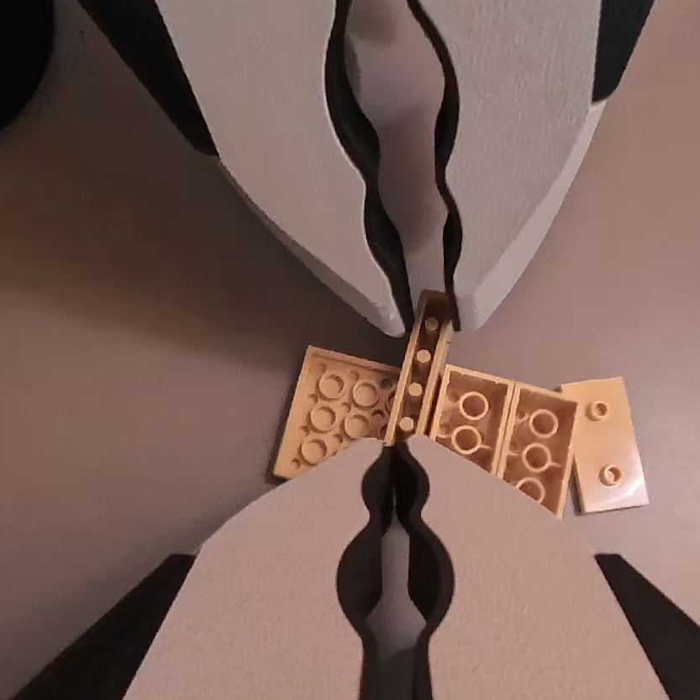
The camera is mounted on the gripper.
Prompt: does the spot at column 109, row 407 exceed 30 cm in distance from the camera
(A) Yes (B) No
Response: (B)

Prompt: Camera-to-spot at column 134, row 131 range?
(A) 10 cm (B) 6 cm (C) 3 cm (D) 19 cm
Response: (D)

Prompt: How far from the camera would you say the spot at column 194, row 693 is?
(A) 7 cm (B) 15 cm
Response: (A)

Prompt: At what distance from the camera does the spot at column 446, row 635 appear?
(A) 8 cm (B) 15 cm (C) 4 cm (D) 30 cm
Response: (A)

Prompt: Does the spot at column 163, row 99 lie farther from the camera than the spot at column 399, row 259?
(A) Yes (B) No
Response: (B)

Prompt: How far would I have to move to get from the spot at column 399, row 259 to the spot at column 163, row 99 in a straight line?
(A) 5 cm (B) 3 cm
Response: (A)

